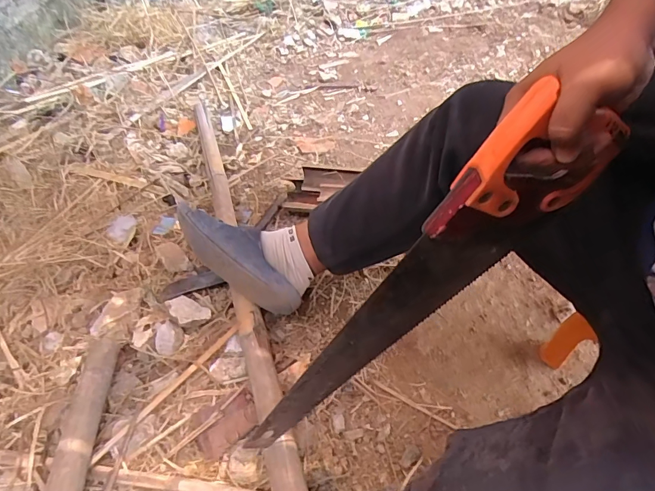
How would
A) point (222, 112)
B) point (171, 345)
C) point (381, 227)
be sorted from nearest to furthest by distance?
point (381, 227), point (171, 345), point (222, 112)

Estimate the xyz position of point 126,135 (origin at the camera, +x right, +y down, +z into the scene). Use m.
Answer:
(-0.558, -0.306, 1.179)

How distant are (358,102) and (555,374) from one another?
3.342ft

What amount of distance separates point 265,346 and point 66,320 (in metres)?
0.389

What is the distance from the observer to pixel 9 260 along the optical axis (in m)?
0.839

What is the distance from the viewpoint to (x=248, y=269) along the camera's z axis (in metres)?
0.650

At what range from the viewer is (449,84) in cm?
143.6

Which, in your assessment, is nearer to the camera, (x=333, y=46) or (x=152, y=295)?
(x=152, y=295)

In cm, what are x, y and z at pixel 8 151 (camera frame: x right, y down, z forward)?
(-87.8, -25.9, 119.0)

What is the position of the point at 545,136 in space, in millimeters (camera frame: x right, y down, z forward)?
(165, -82, 301)

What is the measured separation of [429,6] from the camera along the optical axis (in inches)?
79.45

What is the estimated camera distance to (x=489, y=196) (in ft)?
1.068

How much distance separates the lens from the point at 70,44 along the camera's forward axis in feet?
6.018

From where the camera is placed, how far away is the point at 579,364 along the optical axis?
0.665 m

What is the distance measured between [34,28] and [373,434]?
2.131 meters

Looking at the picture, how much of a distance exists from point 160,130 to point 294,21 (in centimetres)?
104.2

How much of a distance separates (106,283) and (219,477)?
445 millimetres

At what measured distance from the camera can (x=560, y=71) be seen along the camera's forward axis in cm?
28.4

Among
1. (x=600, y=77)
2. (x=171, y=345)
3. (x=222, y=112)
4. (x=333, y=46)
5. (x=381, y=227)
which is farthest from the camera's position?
(x=333, y=46)

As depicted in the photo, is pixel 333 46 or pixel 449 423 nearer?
pixel 449 423

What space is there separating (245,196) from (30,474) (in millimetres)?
648

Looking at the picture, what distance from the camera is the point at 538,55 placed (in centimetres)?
157.9

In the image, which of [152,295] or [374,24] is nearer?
[152,295]
